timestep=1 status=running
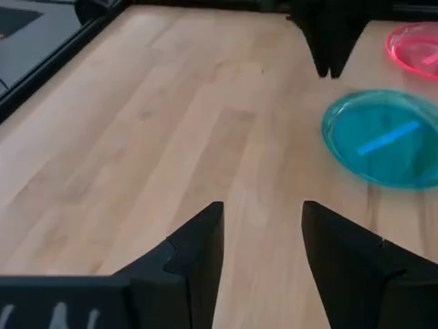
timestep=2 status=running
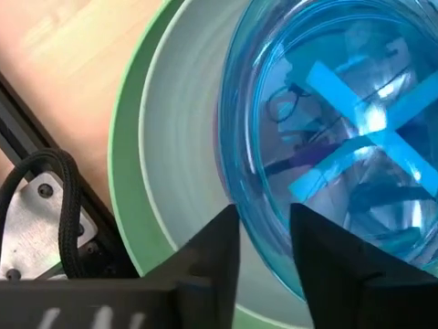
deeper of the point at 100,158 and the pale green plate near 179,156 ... point at 100,158
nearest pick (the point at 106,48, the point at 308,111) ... point at 308,111
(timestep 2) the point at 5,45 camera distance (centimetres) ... 20.0
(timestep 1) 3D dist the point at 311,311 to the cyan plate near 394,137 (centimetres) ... 22.7
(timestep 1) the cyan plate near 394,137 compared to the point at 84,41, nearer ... cyan plate near 394,137
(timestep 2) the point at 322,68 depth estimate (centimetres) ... 15.3
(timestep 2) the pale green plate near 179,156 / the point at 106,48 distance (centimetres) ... 8.8
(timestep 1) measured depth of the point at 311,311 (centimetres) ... 23.5
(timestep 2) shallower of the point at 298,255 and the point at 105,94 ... point at 298,255
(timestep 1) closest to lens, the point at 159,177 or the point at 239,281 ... point at 239,281
